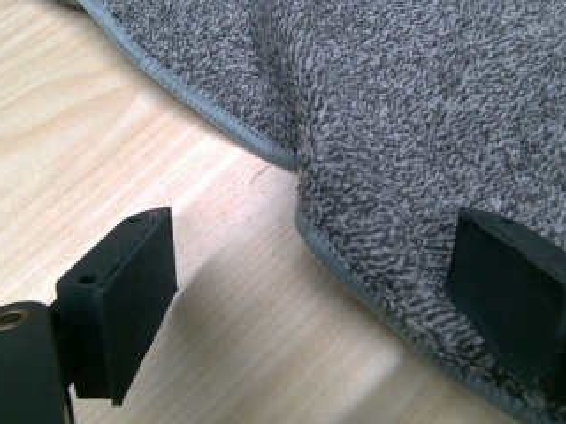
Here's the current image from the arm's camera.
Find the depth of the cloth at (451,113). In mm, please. 109 mm
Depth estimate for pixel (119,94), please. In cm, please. 13.6 cm
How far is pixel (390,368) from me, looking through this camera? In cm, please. 9.6 cm
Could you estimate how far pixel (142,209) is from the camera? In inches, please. 4.6 in
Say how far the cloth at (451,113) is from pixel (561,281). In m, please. 0.061 m
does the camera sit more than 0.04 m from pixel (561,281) yes
